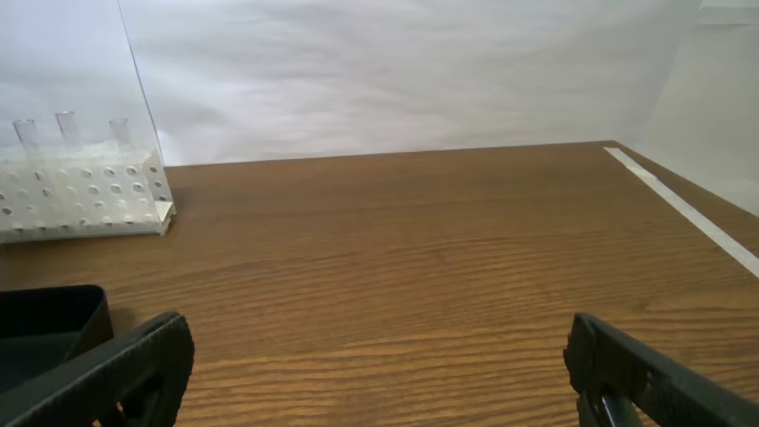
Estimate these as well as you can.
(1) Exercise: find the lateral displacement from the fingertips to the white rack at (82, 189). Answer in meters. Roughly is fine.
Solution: About 0.33 meters left, I think.
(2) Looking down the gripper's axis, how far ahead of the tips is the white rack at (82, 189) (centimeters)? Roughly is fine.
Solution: 26 centimeters in the pointing direction.
